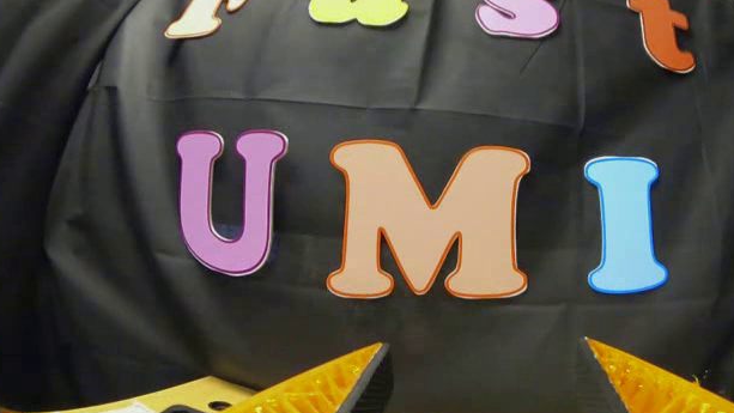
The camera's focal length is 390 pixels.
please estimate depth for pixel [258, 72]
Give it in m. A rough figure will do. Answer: ~0.75 m
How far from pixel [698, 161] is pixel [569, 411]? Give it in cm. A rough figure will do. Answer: ~66 cm
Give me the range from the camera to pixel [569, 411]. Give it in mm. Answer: ~579 mm
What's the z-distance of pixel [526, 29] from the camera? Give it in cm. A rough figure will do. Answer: ~65 cm
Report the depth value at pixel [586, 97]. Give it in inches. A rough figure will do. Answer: ~24 in
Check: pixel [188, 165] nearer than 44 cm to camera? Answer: No
